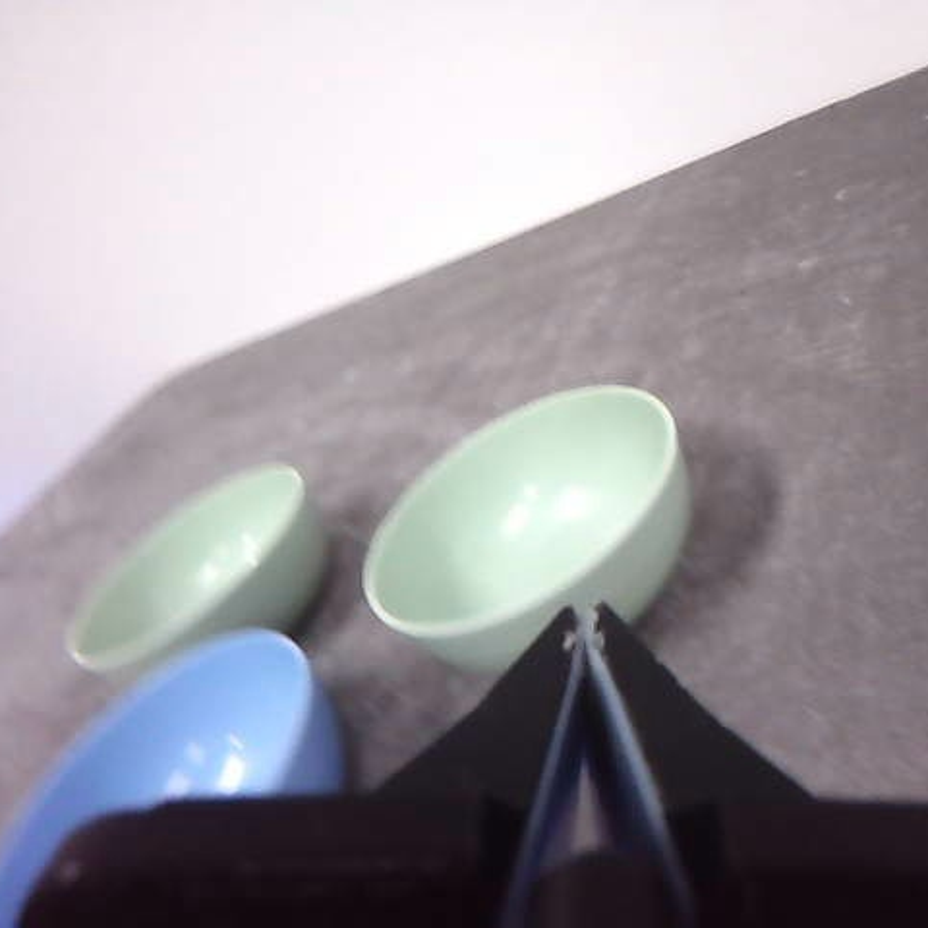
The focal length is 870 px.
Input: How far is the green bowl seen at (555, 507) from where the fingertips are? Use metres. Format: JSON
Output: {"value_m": 0.268}
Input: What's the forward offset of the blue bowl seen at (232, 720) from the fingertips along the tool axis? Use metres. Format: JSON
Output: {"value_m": 0.187}
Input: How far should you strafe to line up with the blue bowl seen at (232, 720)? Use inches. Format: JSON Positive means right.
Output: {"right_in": -5.8}
